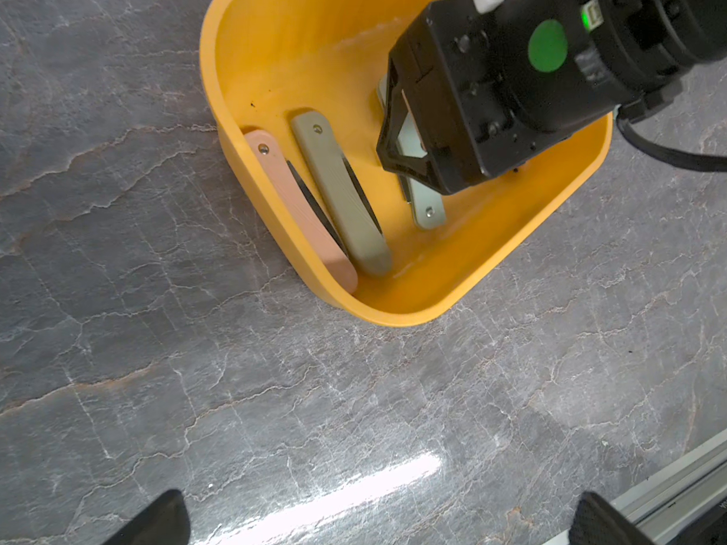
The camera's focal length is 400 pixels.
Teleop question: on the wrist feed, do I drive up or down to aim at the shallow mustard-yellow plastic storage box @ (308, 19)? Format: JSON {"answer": "up"}
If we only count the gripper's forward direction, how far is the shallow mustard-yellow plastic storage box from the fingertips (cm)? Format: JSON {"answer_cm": 18.7}
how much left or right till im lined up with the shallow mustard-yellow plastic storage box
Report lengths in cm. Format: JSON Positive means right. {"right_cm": -3.4}
